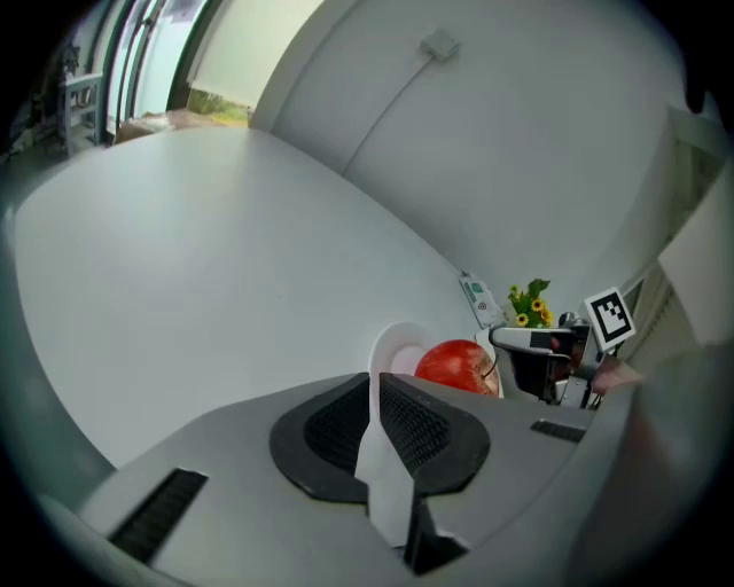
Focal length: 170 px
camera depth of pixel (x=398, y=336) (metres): 0.190
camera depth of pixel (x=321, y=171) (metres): 0.371
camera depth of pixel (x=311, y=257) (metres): 0.187
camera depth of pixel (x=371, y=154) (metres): 0.443
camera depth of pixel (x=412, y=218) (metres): 0.570
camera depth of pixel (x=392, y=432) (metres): 0.089
